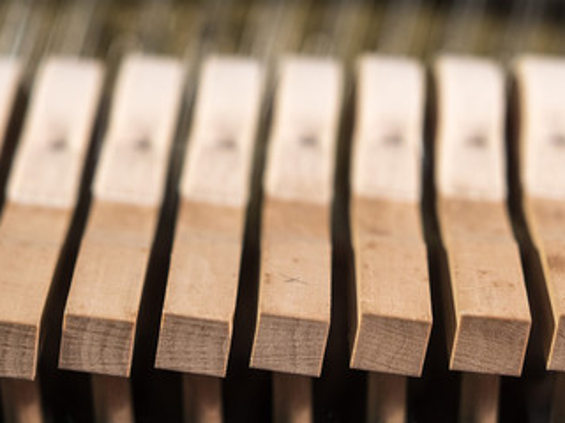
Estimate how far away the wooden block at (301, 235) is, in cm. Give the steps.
Edges: (311, 57), (287, 372)
Physical size ≈ 4.8 cm
Apparent size = √((311 − 287)² + (372 − 57)²) = 316 px
Focal length ≈ 2240 px
Distance = focal length × physical size / apparent size = 2240 × 4.8 / 316 = 34.0 cm
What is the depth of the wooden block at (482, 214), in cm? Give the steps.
Edges: (464, 57), (492, 375)
Physical size ≈ 4.8 cm
Apparent size = √((492 − 464)² + (375 − 57)²) = 319 px
Distance = focal length × physical size / apparent size = 2240 × 4.8 / 319 = 33.7 cm
